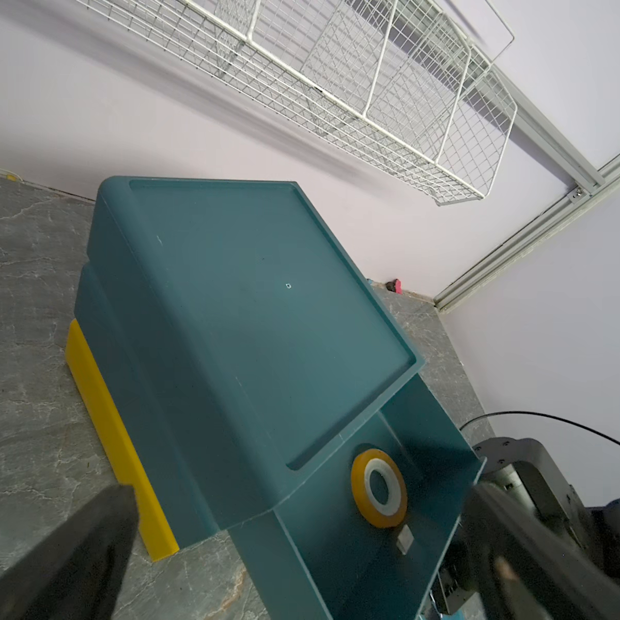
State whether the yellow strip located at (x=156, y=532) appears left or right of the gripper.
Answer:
left
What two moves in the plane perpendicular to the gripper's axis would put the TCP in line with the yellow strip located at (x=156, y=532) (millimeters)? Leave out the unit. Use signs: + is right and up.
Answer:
[-111, -192]
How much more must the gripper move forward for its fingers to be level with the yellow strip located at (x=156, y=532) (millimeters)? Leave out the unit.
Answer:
110
